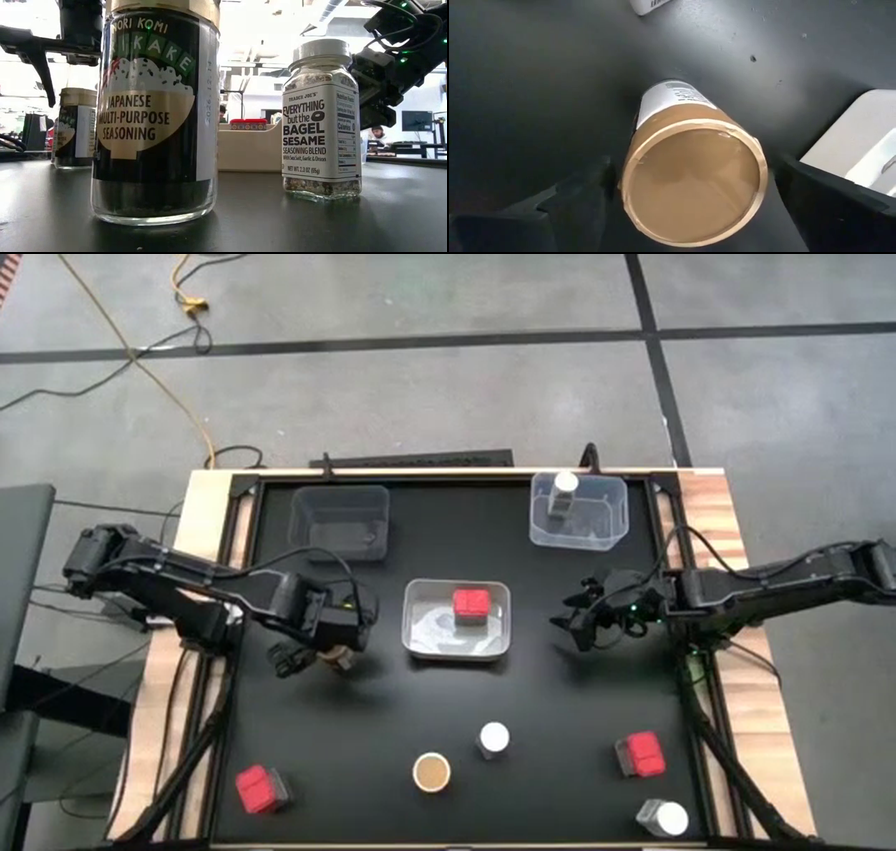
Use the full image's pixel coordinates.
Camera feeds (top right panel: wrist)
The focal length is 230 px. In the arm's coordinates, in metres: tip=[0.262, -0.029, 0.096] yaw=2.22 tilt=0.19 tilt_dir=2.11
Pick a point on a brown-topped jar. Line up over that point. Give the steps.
Brown-topped jar: at (693, 183)
Spot straight below the gripper: (695, 167)
Offset right in the image ≈ -0.003 m
Offset up in the image ≈ -0.001 m
Image right, in the arm's axes = (cos(yaw), sin(yaw)) = (cos(2.22), sin(2.22)) = (-0.605, 0.797)
Image up, in the arm's axes = (-sin(yaw), cos(yaw)) = (-0.797, -0.605)
Move = offset right × image right + offset up × image up = -0.003 × (-0.605, 0.797) + (-0.001) × (-0.797, -0.605) = (0.003, -0.002) m
Goal = tip + move = (0.262, -0.029) + (0.003, -0.002) = (0.265, -0.031) m
Length of the move = √(0.003² + (-0.002)²) = 0.004 m
Lined up to begin with (within 0.02 m)? 0.004 < 0.02, so yes
